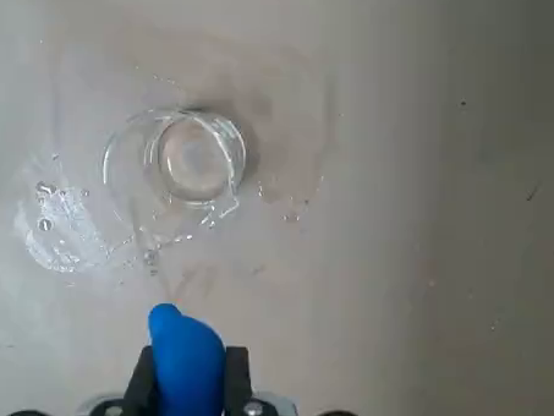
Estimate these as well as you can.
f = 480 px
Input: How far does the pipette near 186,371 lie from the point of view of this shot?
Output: 13.1 cm
